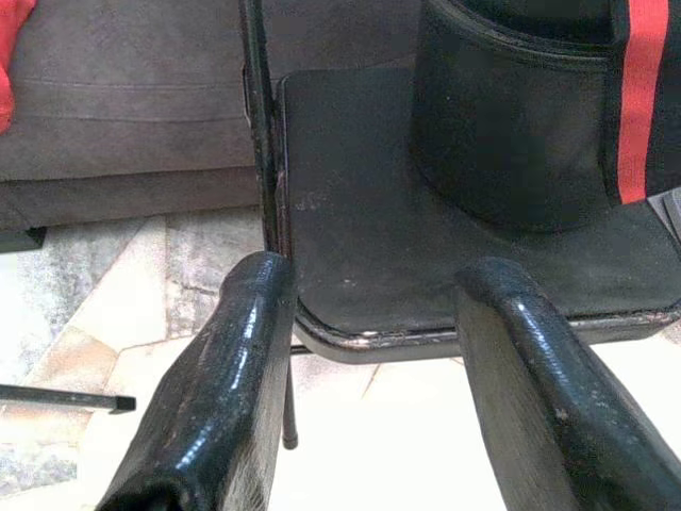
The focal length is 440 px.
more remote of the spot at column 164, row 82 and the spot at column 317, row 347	The spot at column 164, row 82.
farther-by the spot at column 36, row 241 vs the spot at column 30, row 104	310 mm.
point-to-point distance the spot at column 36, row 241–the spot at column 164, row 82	509 mm.
